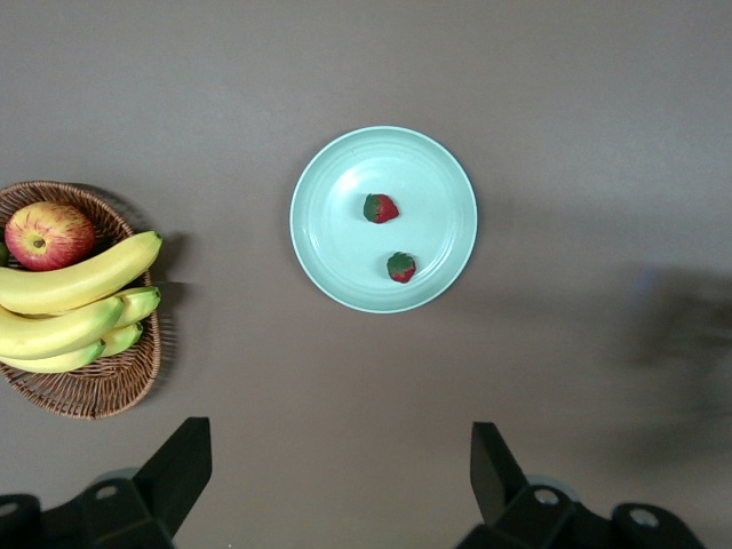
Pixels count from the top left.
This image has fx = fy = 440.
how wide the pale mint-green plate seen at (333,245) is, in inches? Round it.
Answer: 8 inches.
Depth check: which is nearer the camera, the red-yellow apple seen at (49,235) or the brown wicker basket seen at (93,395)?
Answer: The red-yellow apple.
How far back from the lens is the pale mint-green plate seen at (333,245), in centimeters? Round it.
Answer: 50 centimeters.
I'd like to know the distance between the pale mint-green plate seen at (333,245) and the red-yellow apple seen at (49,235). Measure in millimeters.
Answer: 283 millimeters.
